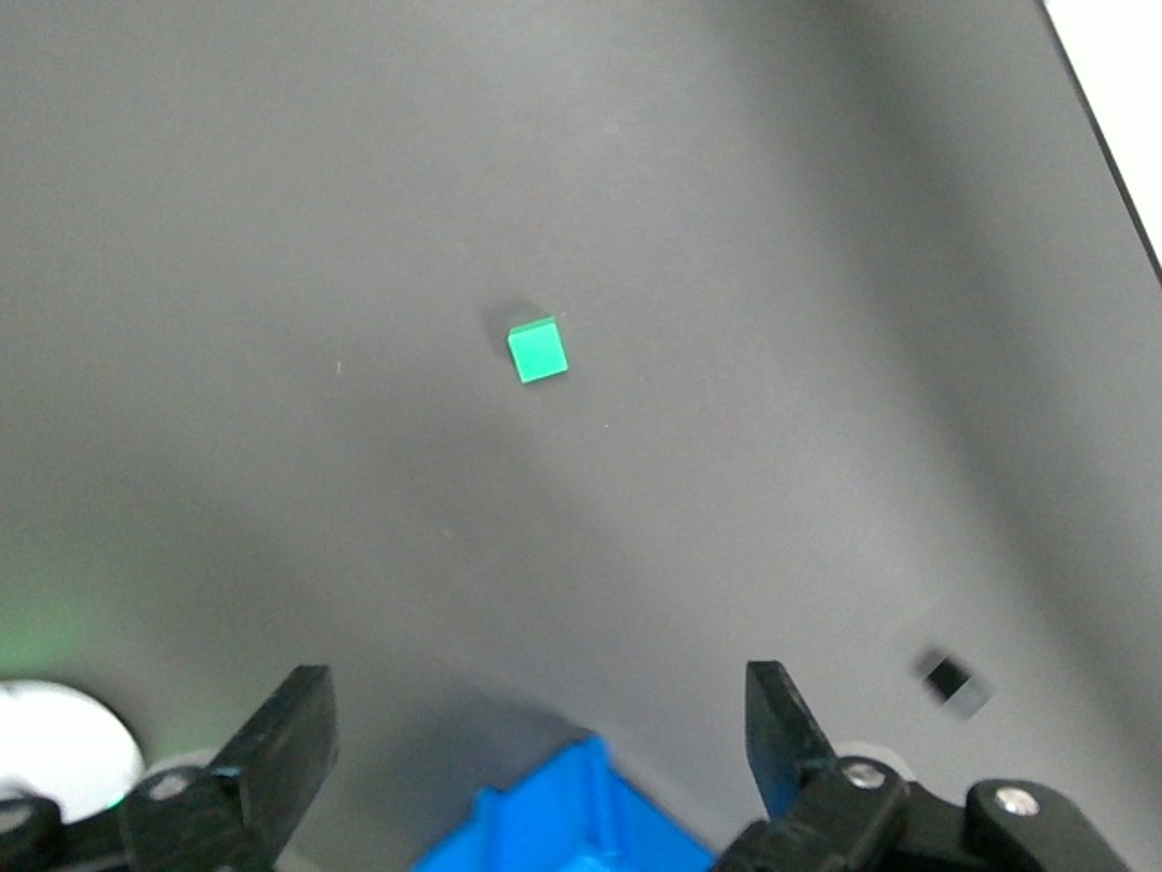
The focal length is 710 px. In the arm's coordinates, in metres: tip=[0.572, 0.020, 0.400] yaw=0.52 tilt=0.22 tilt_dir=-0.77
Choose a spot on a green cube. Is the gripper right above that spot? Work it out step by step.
Green cube: at (538, 353)
Spot straight below the gripper: (540, 372)
Gap right in the image ~ -0.001 m
Gap up in the image ~ 0.014 m
Image right, in the arm's axes = (cos(yaw), sin(yaw)) = (cos(0.52), sin(0.52)) = (0.868, 0.497)
Image up, in the arm's axes = (-sin(yaw), cos(yaw)) = (-0.497, 0.868)
Move = gap right * image right + gap up * image up = -0.001 * (0.868, 0.497) + 0.014 * (-0.497, 0.868) = (-0.008, 0.012) m
Target = tip + move = (0.572, 0.020) + (-0.008, 0.012) = (0.564, 0.032) m
Distance to move = sqrt((-0.008)**2 + 0.012**2) = 0.014 m
Lined up (within 0.02 m)? 0.014 < 0.02, so yes
